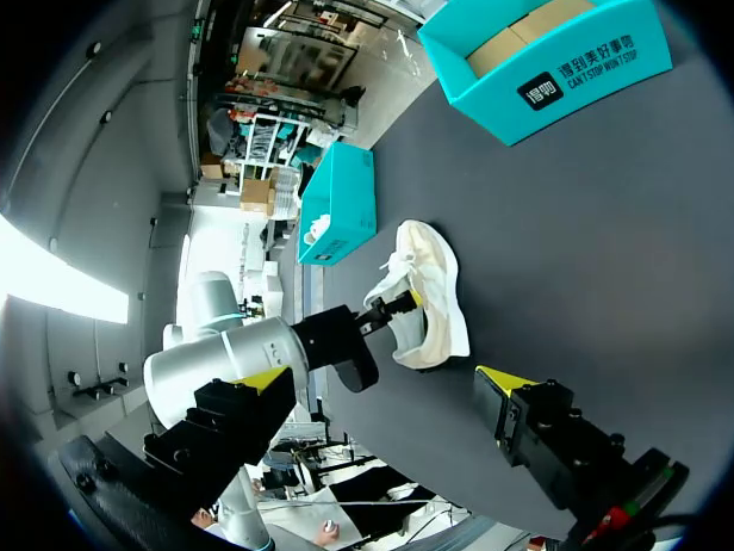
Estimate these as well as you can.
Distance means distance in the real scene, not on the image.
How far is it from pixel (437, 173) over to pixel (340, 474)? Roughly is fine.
3.95 m
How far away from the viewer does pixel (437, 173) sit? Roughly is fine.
0.48 m
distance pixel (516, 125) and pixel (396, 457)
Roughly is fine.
0.76 m
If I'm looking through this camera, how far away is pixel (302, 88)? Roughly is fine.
2.85 m
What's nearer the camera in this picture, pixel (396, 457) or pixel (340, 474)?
pixel (396, 457)
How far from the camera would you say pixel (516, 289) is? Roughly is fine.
0.31 m
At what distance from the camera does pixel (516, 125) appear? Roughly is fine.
0.27 m
